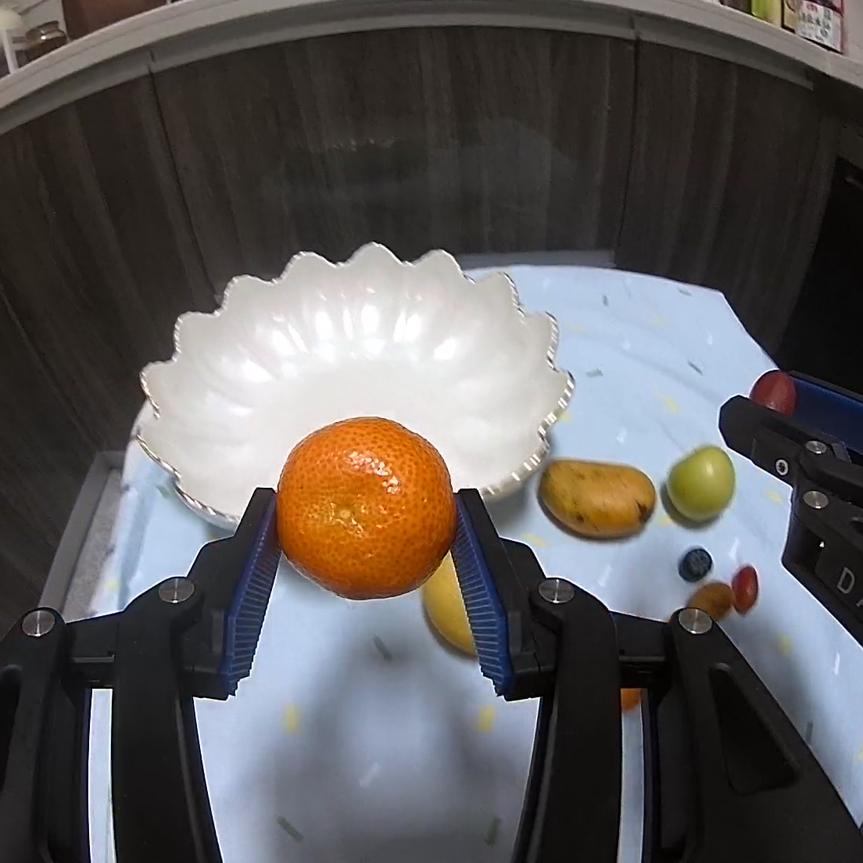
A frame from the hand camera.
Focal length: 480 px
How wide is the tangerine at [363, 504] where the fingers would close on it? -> 40 millimeters
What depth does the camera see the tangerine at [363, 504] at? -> 100 millimeters
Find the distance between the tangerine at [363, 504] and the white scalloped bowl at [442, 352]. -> 297 millimeters
